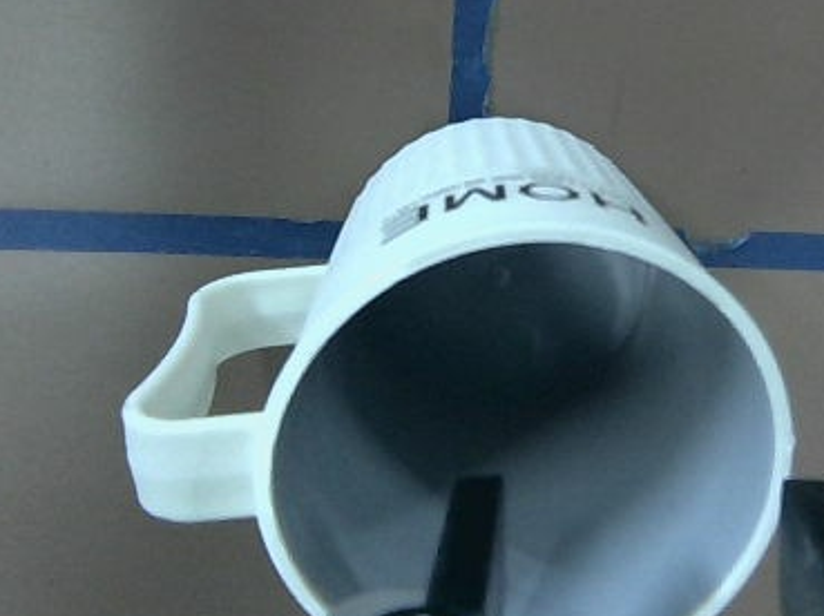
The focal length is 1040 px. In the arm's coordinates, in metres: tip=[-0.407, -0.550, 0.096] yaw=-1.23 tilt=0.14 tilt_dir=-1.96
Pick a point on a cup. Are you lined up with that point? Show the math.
Cup: pixel (512, 322)
Going straight down, the gripper lands at: (573, 326)
Gap right in the picture ≈ -0.014 m
Gap up in the picture ≈ 0.002 m
Picture right, in the arm's axes = (cos(yaw), sin(yaw)) = (cos(-1.23), sin(-1.23)) = (0.334, -0.942)
Picture up, in the arm's axes = (-sin(yaw), cos(yaw)) = (0.942, 0.334)
Move = gap right × picture right + gap up × picture up = -0.014 × (0.334, -0.942) + 0.002 × (0.942, 0.334) = (-0.003, 0.014) m
Goal = tip + move = (-0.407, -0.550) + (-0.003, 0.014) = (-0.410, -0.536) m
Length of the move = √((-0.003)² + 0.014²) = 0.014 m
Lined up (within 0.02 m)? 0.014 < 0.02, so yes
